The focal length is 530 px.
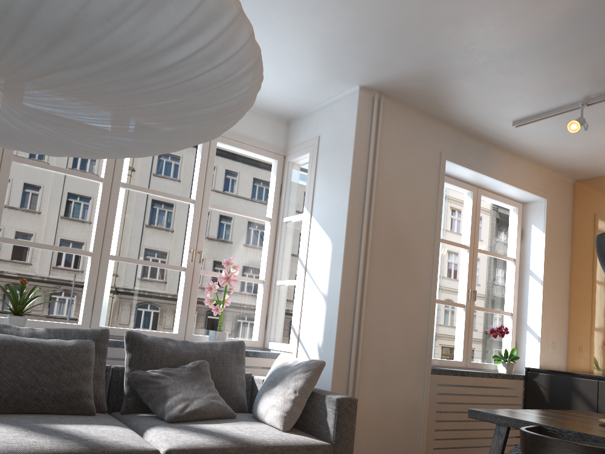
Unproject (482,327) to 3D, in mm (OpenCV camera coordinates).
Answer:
(16327, 9177, 48040)

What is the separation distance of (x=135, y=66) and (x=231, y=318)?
172 ft

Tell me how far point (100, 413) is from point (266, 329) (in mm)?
1692

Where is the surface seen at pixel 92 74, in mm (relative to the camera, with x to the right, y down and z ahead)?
(-443, -319, 1153)

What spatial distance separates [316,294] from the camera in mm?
3891

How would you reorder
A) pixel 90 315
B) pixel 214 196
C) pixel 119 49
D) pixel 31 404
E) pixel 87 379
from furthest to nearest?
pixel 214 196
pixel 90 315
pixel 87 379
pixel 31 404
pixel 119 49

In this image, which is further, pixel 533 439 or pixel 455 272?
pixel 455 272

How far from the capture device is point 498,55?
11.1ft

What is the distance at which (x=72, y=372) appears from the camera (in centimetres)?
276

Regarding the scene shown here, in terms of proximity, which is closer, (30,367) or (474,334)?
(30,367)

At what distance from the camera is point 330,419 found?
113 inches

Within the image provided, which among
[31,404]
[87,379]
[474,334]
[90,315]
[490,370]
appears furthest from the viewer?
[474,334]

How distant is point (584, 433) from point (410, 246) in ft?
6.71

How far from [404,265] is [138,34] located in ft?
10.6

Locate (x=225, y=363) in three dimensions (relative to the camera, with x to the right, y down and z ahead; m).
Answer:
(-0.50, 0.88, 3.42)

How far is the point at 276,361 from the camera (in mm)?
3315

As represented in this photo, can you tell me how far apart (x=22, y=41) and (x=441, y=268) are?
1955 inches

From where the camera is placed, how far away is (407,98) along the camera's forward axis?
4.07 metres

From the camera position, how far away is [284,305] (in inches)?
1208

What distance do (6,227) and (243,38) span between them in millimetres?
58194

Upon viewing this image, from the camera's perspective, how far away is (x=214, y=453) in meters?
2.43

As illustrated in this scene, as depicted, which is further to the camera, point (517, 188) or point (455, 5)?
point (517, 188)

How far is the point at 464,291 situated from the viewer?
1525 cm
